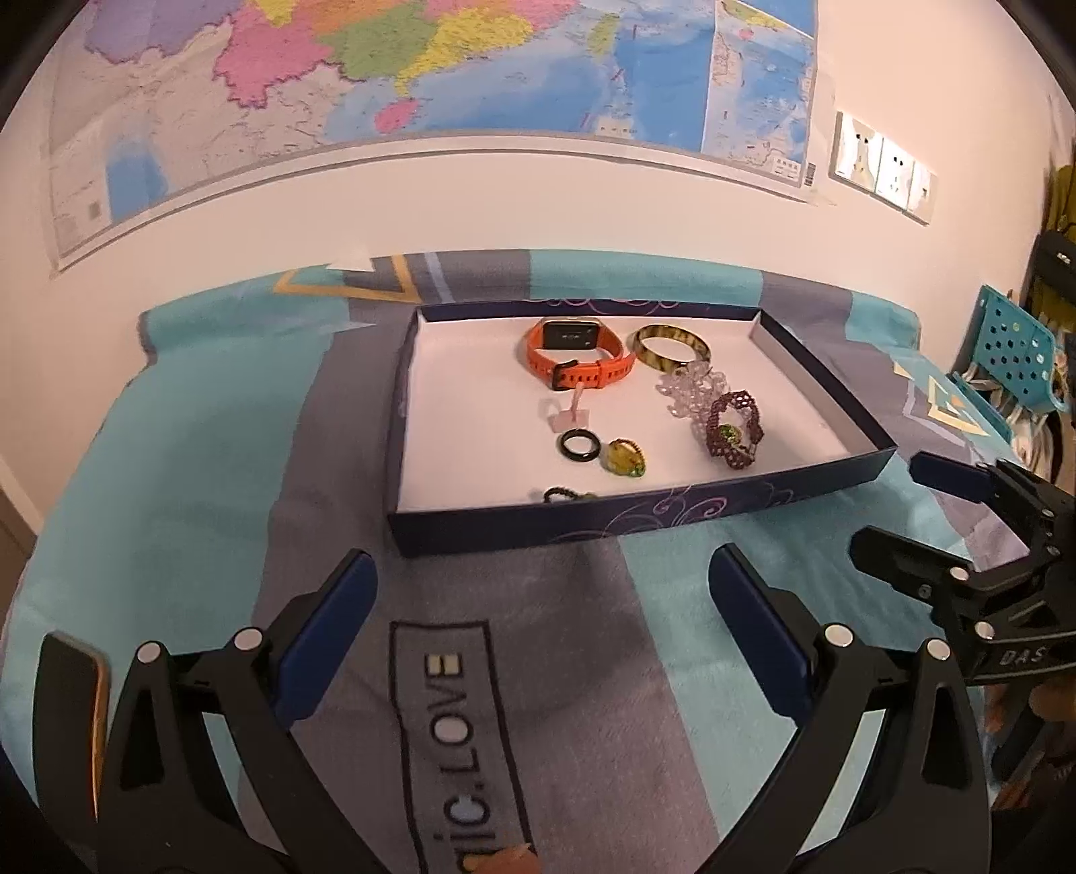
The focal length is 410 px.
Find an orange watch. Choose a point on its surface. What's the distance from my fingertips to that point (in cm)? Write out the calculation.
Where the fingertips would meet: pixel (541, 541), depth ≈ 13.1 cm
Orange watch: pixel (573, 335), depth ≈ 28.7 cm
Ahead = object depth − fingertip depth = 28.7 − 13.1 = 15.6 cm
Right of the fingertips ≈ 2.2 cm
Down from the fingertips ≈ -10.5 cm
Straight-line distance = √(ahead² + right² + down²) = √(15.6² + 2.2² + (-10.5)²) = 18.9 cm
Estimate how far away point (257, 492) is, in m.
0.182
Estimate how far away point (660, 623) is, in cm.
15.0
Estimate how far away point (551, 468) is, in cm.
20.9
